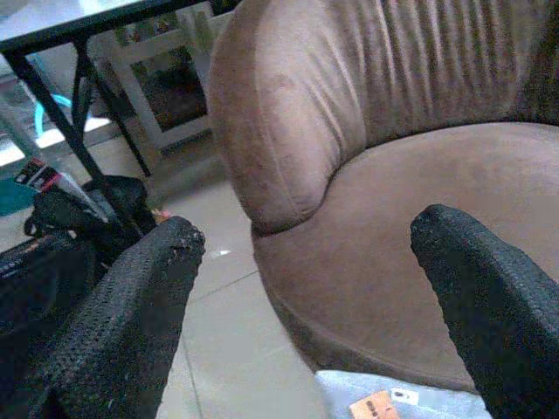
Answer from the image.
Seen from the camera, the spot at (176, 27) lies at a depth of 58 in.
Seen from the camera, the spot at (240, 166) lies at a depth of 22 in.
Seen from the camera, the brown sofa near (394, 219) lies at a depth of 23 in.
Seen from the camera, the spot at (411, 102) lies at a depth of 29 in.
